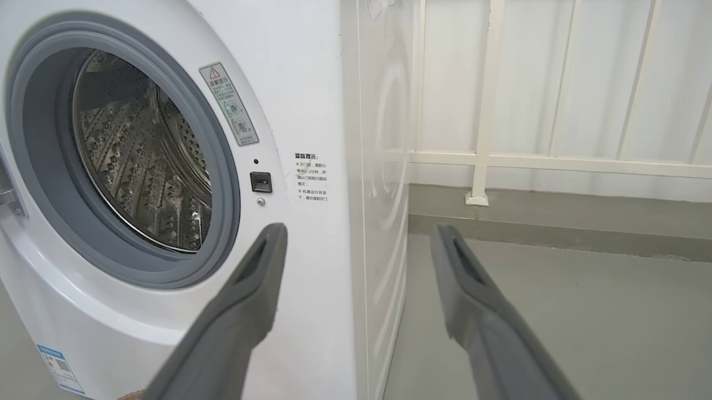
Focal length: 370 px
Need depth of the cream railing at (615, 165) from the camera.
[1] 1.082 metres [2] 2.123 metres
1

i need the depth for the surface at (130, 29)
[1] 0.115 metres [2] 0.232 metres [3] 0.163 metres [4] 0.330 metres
4

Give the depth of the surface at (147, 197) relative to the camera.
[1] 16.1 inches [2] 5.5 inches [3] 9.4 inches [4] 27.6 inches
4

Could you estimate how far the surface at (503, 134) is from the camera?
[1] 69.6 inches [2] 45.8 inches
2

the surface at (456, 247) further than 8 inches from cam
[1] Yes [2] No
2

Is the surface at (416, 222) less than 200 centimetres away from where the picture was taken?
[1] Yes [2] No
1

